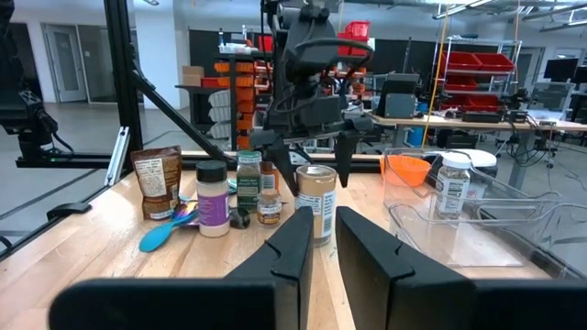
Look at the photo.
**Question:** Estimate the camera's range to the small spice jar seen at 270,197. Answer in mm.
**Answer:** 473 millimeters

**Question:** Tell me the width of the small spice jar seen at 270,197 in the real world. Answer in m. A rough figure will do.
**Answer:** 0.04 meters

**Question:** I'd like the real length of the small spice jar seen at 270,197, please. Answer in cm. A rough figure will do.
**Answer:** 6 centimeters

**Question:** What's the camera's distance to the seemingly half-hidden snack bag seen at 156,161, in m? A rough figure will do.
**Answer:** 0.47 meters

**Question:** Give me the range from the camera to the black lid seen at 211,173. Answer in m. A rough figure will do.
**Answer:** 0.42 meters

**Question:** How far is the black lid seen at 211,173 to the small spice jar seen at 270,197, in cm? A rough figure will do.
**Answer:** 10 centimeters

